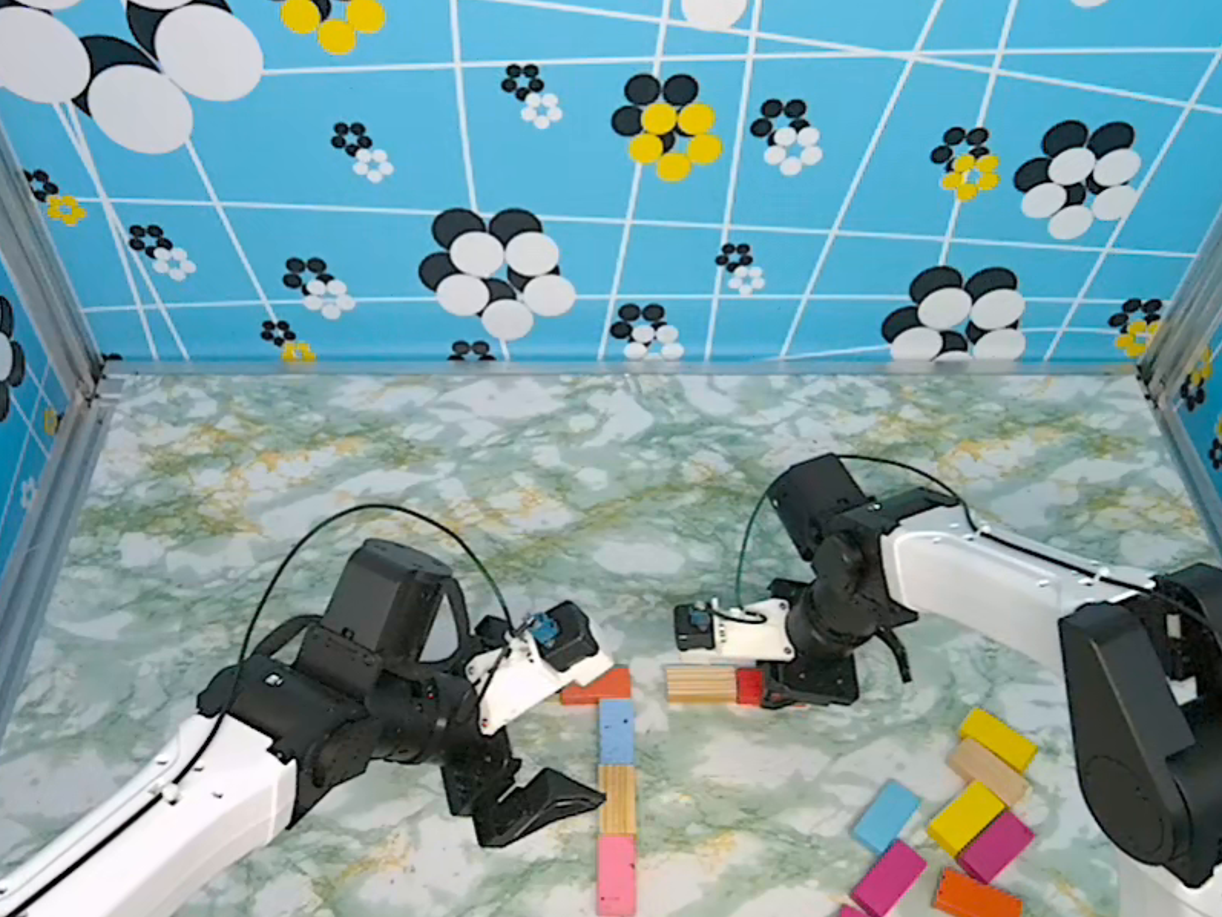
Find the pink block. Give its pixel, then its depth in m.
(615, 857), 0.885 m
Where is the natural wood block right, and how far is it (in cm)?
(971, 762), 93.3 cm
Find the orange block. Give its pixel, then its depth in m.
(954, 891), 0.879 m
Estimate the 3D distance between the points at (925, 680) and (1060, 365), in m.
0.459
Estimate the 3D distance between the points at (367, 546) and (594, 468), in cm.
50.3
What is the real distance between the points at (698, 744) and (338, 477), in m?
0.449
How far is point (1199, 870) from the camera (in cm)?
54.0
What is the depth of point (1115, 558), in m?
1.071
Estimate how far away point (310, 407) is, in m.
1.196
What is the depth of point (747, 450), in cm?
115.8
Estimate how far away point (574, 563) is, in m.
1.073
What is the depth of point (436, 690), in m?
0.696
